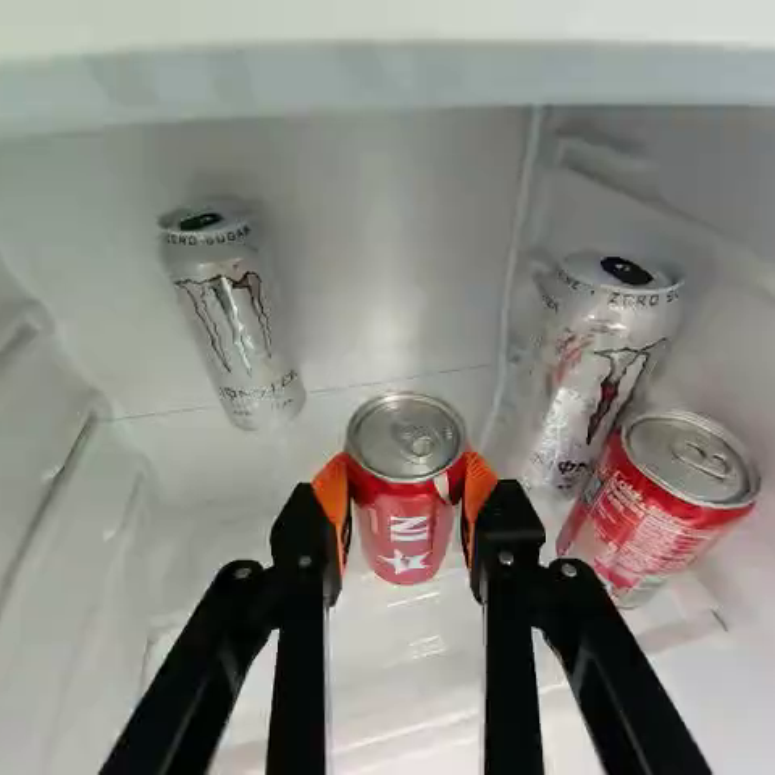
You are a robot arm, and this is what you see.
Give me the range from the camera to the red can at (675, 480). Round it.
16 centimetres, roughly.
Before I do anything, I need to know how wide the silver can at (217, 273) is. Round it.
5 centimetres
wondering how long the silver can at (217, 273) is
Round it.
close to 15 centimetres
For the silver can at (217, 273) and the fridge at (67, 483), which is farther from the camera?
That's the fridge.
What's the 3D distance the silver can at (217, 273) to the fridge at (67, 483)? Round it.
Approximately 20 centimetres.
